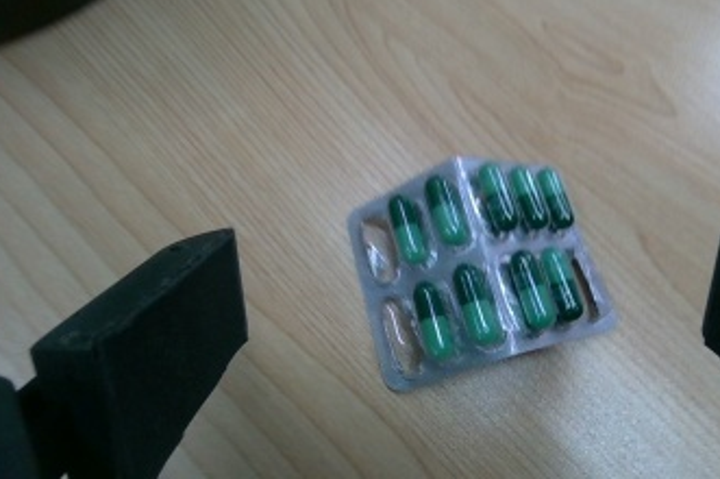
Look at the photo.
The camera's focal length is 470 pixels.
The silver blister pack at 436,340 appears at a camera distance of 123 millimeters.
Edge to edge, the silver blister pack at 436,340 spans 69 millimeters.
